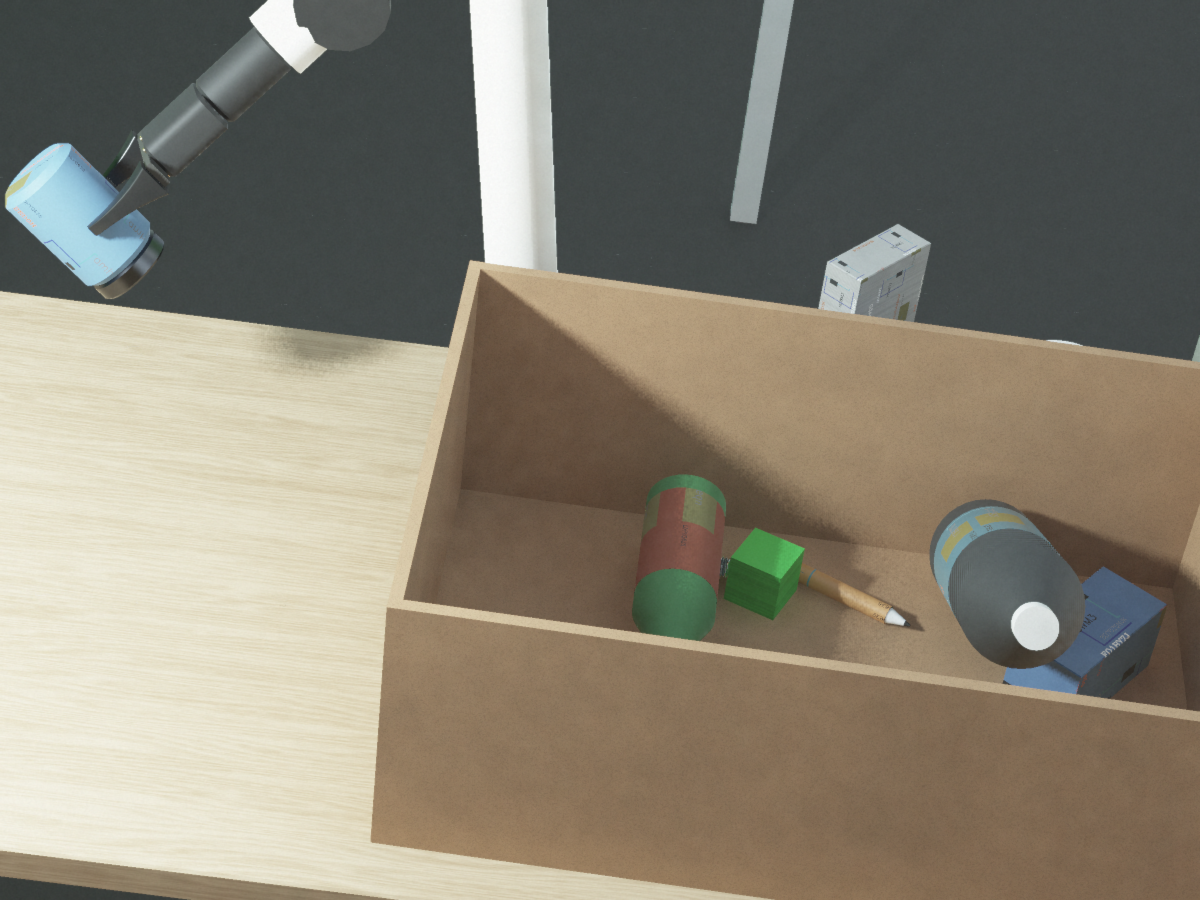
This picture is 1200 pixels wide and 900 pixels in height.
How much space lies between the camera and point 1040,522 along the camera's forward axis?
6.734 ft

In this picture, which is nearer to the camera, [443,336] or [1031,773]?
[1031,773]

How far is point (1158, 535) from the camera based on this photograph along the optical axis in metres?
2.049

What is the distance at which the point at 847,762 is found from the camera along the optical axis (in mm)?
1692

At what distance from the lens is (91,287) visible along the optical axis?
374.5 centimetres

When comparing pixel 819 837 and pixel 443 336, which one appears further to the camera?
pixel 443 336

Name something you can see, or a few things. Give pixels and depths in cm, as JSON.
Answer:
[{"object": "bottle", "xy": [680, 558], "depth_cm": 191.4}, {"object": "jar", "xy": [66, 214], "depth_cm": 193.5}]

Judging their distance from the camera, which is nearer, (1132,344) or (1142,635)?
(1142,635)

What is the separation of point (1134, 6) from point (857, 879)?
3.309 metres

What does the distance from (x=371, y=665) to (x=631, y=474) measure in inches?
11.01

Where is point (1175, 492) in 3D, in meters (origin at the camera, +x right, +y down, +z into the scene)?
(0.452, 0.033, 2.021)

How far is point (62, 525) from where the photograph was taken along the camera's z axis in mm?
2007

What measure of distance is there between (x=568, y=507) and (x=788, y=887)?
1.416 feet

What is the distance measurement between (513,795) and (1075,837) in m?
0.377

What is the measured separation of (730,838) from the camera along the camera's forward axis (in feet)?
5.730

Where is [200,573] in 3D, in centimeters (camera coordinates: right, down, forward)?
(-30.7, 9.5, 198.0)

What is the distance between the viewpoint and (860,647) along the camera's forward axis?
198.7cm

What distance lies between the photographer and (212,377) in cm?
217.3
